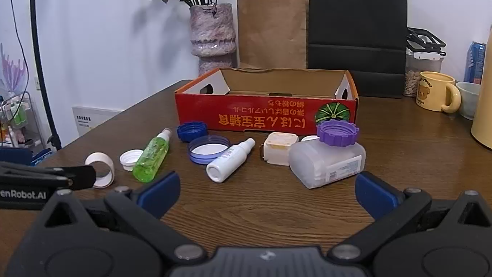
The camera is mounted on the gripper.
Query: If a lid made to fit the purple cap located at [332, 133] were put over the yellow mug, would it be too small?
[A] no
[B] yes
Result: [B] yes
Query: Suppose a straight sweep across the picture passes the blue cap located at [188, 131] and then the yellow mug. Does it end on the left or right side?
[A] right
[B] left
Result: [A] right
Query: Suppose a light puff of air blows the purple cap located at [332, 133] slightly toward the camera's right. Do the purple cap located at [332, 133] and the yellow mug end up further apart or closer together?
[A] further apart
[B] closer together
Result: [B] closer together
Query: Does `assert z(the purple cap located at [332, 133]) <= z(the yellow mug)` pass, with z the distance along the camera's optical axis?
[A] yes
[B] no
Result: [A] yes
Query: Suppose the right arm holds the purple cap located at [332, 133] and the left arm holds the yellow mug, each across its width. Which arm has its fingers closer together, right arm or left arm?
[A] left arm
[B] right arm
Result: [B] right arm
Query: Suppose the picture is spun 180°: on which side of the purple cap located at [332, 133] does the blue cap located at [188, 131] land, left or right?
[A] left
[B] right
Result: [B] right
